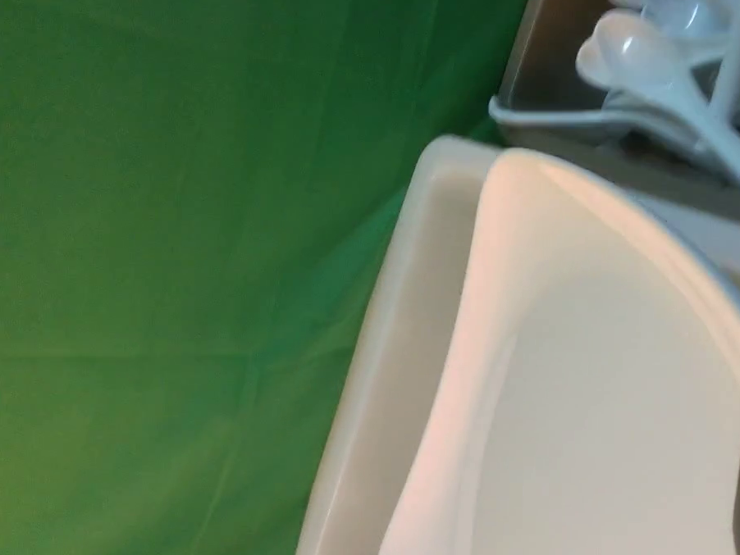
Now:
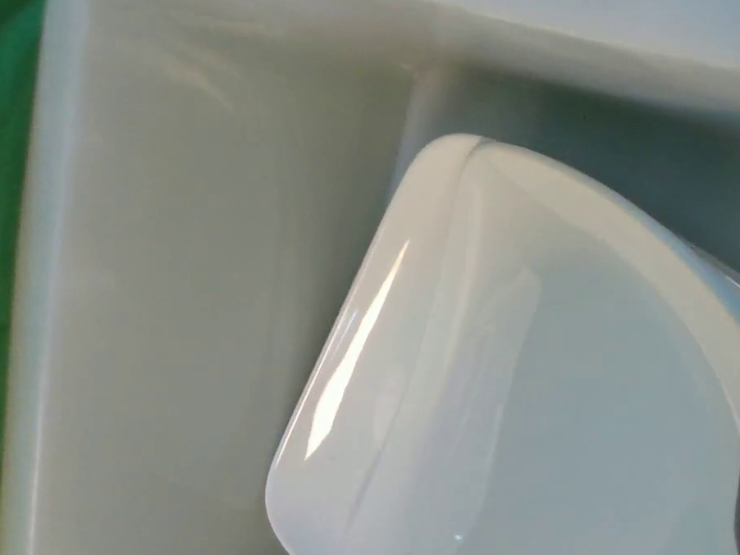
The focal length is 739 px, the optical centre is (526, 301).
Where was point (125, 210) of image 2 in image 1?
[443, 292]
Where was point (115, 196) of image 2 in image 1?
[441, 284]
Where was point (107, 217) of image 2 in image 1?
[435, 294]
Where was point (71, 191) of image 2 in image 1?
[424, 279]
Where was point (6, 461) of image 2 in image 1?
[358, 415]
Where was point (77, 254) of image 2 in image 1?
[418, 311]
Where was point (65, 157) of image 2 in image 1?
[426, 263]
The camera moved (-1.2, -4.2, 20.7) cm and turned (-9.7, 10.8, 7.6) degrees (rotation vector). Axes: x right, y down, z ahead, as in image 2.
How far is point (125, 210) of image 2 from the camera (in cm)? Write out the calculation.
Match in image 1: (443, 292)
Lens distortion: small
With the camera's turn undone = (443, 292) rotated by (9.7, -10.8, -7.6) degrees = (286, 184)
Disparity in x = 286 − 125 = 161 px
Pixels from centre = 286 − 526 = -240 px
Depth = (focal length × move right − pixels from centre × move ahead) ÷ disparity = (739 × (-1.2) − (-240) × 20.7) ÷ 161 = (-886.8 − (-4968)) ÷ 161 = 4081.2 ÷ 161 = 25.3 cm
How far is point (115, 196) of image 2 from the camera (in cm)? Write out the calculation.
Match in image 1: (441, 284)
Lens distortion: small
With the camera's turn undone = (441, 284) rotated by (9.7, -10.8, -7.6) degrees = (282, 176)
Disparity in x = 282 − 115 = 167 px
Pixels from centre = 282 − 526 = -244 px
Depth = (focal length × move right − pixels from centre × move ahead) ÷ disparity = (739 × (-1.2) − (-244) × 20.7) ÷ 167 = (-886.8 − (-5050.8)) ÷ 167 = 4164 ÷ 167 = 24.9 cm
